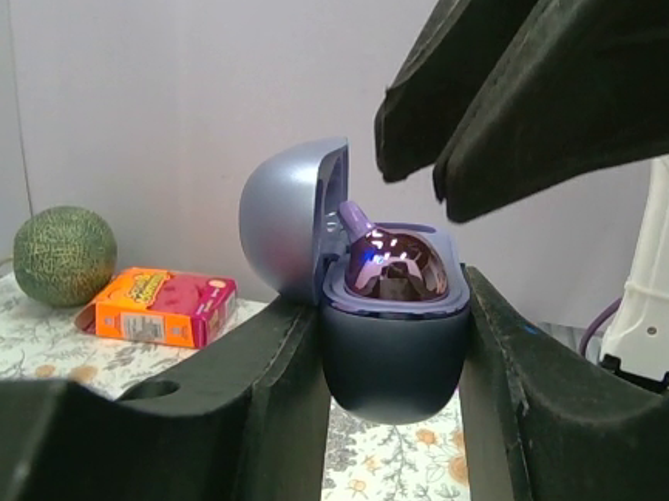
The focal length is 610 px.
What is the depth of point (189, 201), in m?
0.830
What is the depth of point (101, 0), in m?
0.763
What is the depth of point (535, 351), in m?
0.092
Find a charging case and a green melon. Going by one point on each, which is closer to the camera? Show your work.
Charging case: at (391, 353), depth: about 10.1 cm
Green melon: at (65, 251), depth: about 69.9 cm
Compare the depths: 10.1 < 69.9
Answer: charging case
